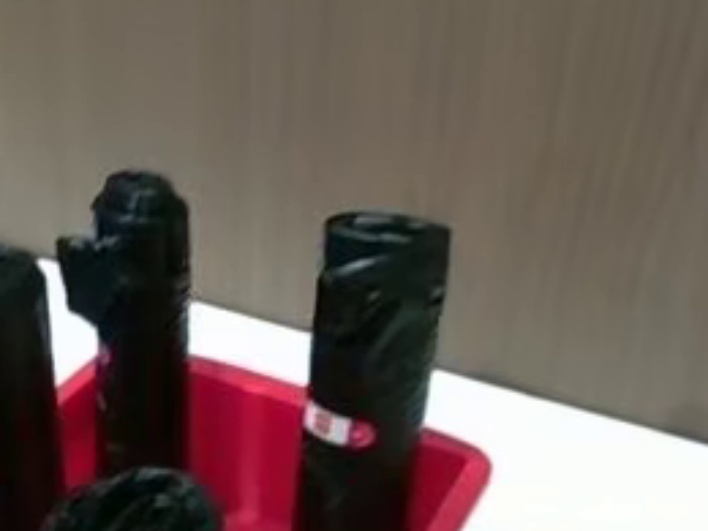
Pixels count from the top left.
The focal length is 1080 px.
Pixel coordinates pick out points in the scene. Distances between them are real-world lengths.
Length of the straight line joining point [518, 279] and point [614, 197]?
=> 7 centimetres
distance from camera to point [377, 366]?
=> 39 centimetres
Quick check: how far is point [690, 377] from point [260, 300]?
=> 24 centimetres
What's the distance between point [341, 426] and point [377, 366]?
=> 3 centimetres
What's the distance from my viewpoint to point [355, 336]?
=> 38 centimetres
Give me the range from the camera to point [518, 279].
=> 59 centimetres
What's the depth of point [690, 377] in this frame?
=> 57 centimetres
